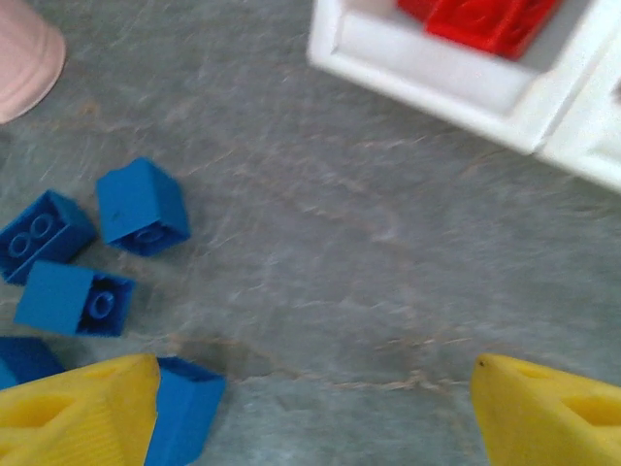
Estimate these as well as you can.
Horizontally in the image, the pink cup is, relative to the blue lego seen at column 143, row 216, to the left.
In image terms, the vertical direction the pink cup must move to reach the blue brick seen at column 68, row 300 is down.
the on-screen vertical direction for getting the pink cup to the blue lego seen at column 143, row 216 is down
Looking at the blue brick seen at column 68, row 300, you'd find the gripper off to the right in this shot.
